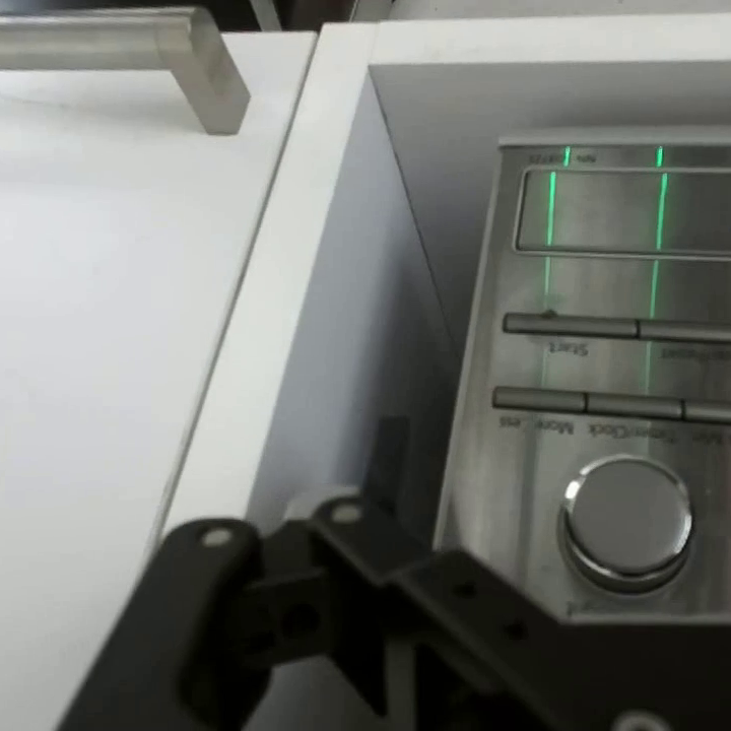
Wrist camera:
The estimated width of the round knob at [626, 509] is 0.03 m.
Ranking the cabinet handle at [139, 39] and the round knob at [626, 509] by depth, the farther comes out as the cabinet handle.
